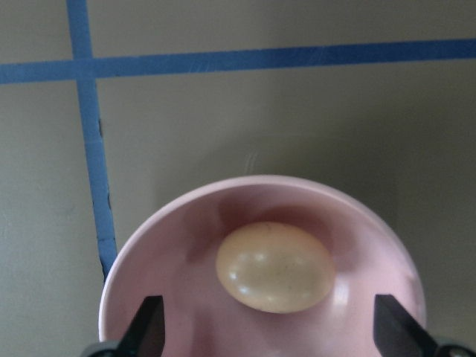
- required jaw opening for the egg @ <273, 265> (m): 0.057
